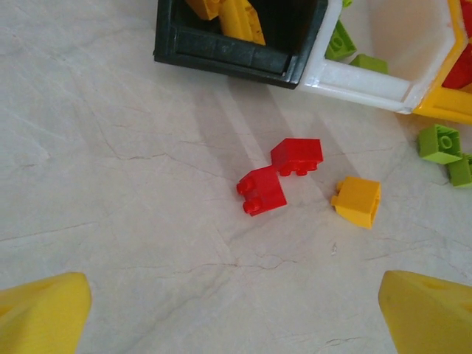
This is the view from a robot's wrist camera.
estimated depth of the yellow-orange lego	0.241 m
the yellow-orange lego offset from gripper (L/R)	right by 0.105 m
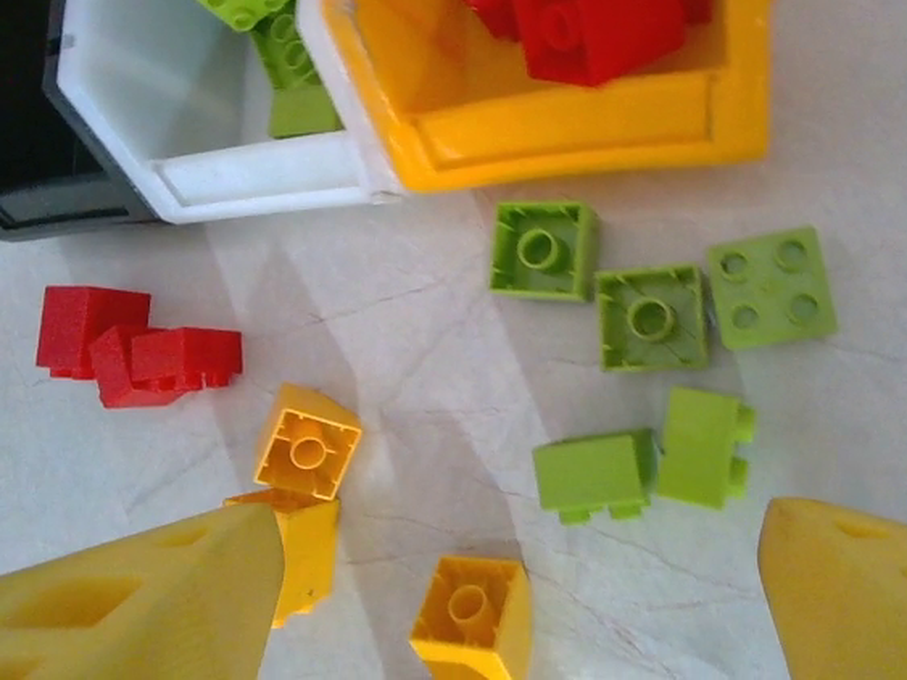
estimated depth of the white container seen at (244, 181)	0.246 m
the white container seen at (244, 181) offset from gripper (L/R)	left by 0.105 m
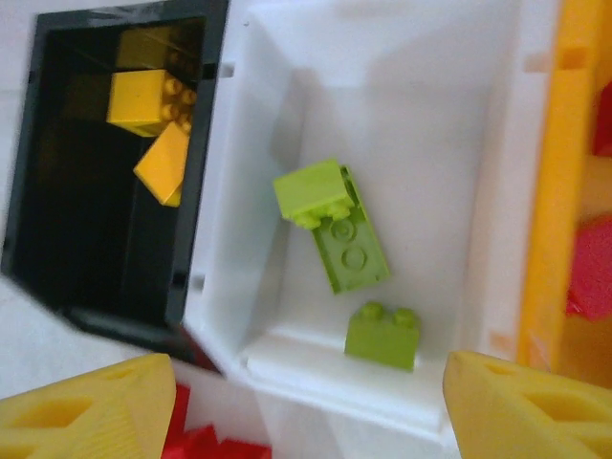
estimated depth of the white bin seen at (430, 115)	0.200 m
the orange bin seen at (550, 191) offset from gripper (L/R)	right by 0.074 m
